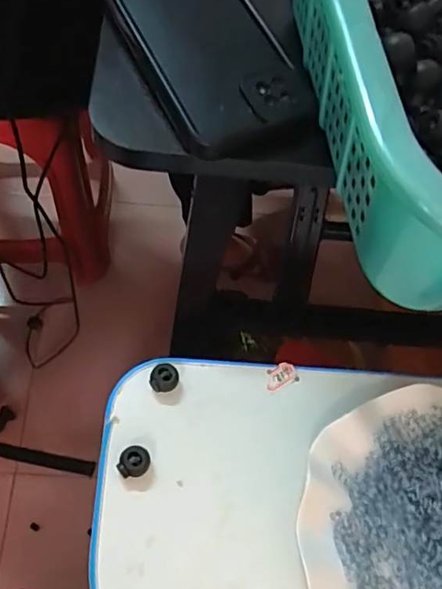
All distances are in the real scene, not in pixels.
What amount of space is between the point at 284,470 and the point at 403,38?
0.776 feet

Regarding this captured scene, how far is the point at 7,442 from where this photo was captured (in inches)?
36.21

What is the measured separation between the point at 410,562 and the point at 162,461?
5.90 inches

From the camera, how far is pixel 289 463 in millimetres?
329

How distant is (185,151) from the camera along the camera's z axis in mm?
297

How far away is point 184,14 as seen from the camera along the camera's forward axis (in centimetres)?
32.8

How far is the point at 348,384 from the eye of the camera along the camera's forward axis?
357mm

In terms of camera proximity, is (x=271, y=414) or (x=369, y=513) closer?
(x=369, y=513)

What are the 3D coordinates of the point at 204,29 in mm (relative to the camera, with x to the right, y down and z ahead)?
(-11, -152, 322)

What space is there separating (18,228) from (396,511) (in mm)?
1120

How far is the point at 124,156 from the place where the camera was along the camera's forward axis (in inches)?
11.95

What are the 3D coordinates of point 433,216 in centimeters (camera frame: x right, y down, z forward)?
(6.5, -2.3, 17.4)

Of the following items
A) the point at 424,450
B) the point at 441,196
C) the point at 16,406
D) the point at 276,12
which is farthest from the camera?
the point at 16,406

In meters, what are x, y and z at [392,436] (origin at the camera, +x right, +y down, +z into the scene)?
(0.101, 0.086, 0.326)

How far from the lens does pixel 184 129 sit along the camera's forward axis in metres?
0.293

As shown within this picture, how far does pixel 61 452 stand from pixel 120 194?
1.856 feet

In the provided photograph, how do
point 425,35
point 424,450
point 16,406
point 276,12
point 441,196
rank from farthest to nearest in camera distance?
point 16,406 → point 276,12 → point 424,450 → point 425,35 → point 441,196

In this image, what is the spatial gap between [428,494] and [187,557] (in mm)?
140

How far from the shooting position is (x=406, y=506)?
305mm

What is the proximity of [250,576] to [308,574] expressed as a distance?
1.33 inches

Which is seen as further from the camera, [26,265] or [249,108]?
[26,265]

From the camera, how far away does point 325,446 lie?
0.313m
